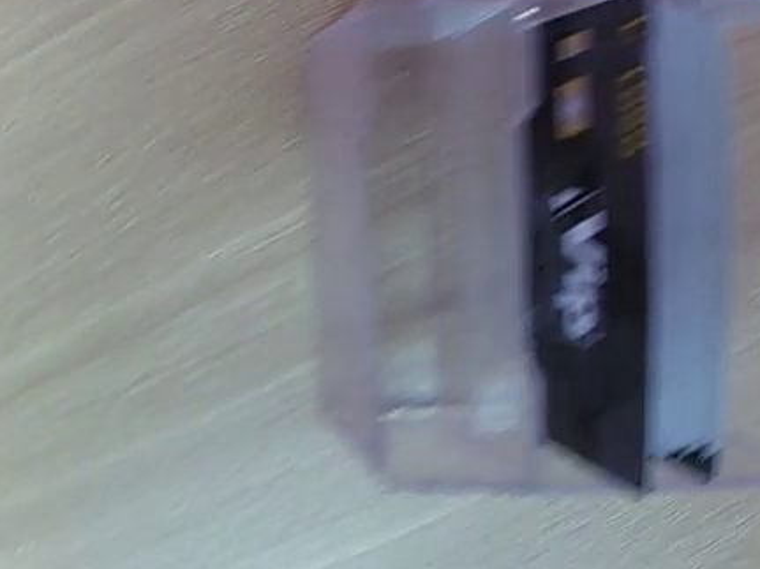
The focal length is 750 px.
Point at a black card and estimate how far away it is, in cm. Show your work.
Position in the image: (589, 117)
Opposite edges: (588, 7), (588, 460)
Size in the image = 460 − 7 = 453 px
Real size ≈ 9.3 cm
Depth = focal length × real size / size in the image = 750 × 9.3 / 453 = 15.4 cm
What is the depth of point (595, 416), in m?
0.150
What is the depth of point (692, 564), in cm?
21.2
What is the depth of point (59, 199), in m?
0.184
